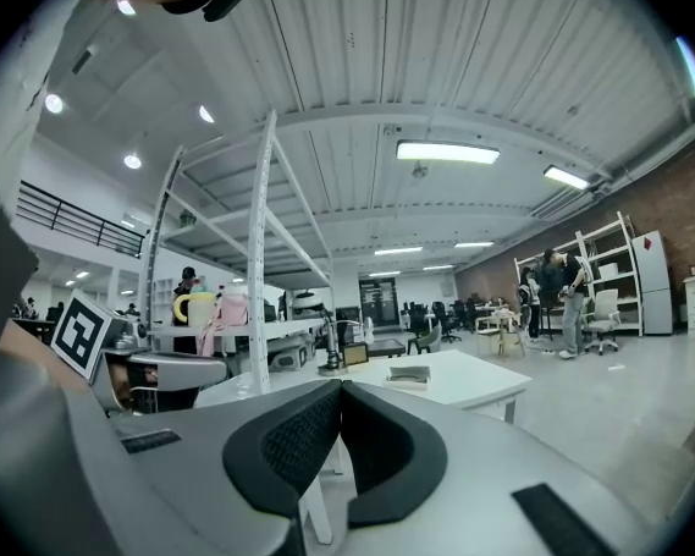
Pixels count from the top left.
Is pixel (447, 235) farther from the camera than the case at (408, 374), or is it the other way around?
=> pixel (447, 235)
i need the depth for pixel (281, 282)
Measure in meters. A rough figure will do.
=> 1.82m
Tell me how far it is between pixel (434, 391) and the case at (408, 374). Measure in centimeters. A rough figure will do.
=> 13cm
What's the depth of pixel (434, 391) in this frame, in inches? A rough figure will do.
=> 20in
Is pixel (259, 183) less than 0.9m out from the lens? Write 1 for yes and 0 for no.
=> 1
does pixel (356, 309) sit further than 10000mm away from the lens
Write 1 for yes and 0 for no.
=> 0
